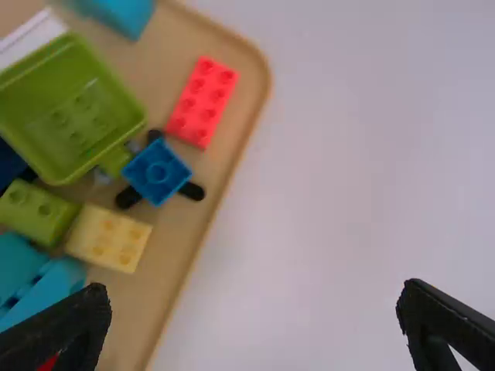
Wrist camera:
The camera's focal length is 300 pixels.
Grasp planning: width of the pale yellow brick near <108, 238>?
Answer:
1.8 in
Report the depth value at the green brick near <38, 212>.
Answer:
6.6 in
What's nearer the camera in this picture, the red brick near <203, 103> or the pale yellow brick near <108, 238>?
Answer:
the pale yellow brick
